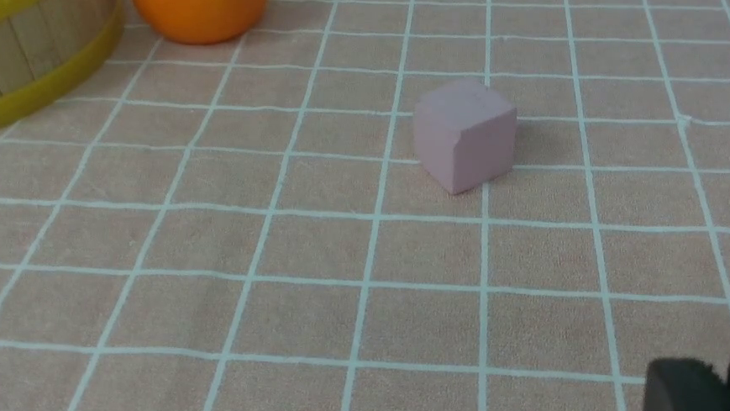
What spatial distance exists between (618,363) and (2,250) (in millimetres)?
266

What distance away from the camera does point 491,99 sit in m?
0.34

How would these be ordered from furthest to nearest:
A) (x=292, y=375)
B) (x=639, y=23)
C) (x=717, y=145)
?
1. (x=639, y=23)
2. (x=717, y=145)
3. (x=292, y=375)

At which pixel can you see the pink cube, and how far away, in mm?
(464, 135), 327 mm

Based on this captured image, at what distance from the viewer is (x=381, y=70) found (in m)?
0.43

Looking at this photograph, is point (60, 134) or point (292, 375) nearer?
point (292, 375)

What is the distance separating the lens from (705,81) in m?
0.39

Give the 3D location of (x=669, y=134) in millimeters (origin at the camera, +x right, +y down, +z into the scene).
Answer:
(148, -35, 365)

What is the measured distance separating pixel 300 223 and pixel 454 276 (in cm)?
7.7

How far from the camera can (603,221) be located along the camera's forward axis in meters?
0.33

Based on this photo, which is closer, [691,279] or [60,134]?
[691,279]

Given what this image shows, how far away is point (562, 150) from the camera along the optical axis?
0.36 m

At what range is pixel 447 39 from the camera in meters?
0.45

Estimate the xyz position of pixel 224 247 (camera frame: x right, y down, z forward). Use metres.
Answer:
(-0.061, 0.018, 0.336)

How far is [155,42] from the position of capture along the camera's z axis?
46.8 cm

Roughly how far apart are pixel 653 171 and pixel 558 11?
15.4cm

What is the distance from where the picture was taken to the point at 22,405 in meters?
0.28

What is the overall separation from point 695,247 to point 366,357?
0.14 metres
